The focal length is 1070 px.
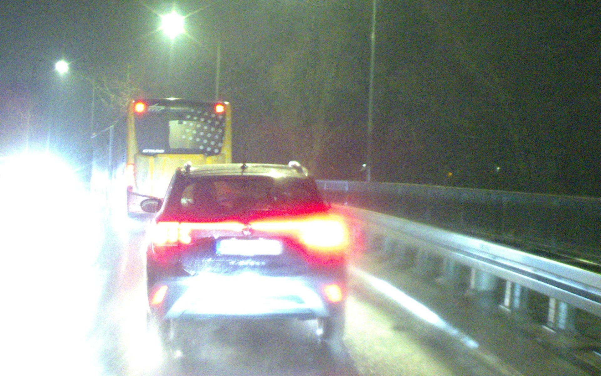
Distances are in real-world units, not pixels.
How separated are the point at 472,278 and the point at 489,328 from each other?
3.58 meters

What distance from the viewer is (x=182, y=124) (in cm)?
2470

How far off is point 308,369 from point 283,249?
3.10ft

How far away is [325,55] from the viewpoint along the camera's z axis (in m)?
38.6

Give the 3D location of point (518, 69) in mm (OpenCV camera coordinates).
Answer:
(6401, -3302, 31167)

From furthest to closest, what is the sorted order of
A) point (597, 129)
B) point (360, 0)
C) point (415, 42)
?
point (415, 42), point (360, 0), point (597, 129)

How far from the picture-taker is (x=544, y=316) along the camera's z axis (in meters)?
10.2

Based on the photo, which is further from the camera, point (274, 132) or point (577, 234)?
point (577, 234)

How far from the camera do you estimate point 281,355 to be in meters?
8.53

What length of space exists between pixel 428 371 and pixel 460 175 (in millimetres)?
24019

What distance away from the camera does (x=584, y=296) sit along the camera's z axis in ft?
26.3

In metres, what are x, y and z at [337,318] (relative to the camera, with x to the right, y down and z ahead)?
(0.30, 1.03, 8.28)

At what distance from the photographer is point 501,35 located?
3206cm

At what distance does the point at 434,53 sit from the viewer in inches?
1717

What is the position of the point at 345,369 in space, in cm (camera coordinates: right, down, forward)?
(36, 140, 821)

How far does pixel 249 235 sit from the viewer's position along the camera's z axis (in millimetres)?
8274

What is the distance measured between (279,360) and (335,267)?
0.83 m

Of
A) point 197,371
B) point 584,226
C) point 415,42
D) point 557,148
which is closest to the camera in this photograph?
point 197,371

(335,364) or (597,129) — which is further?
(597,129)

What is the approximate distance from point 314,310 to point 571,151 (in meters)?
26.8

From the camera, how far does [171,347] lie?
8.19m

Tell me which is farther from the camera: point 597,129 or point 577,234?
point 597,129

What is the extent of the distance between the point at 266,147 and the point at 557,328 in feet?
10.2
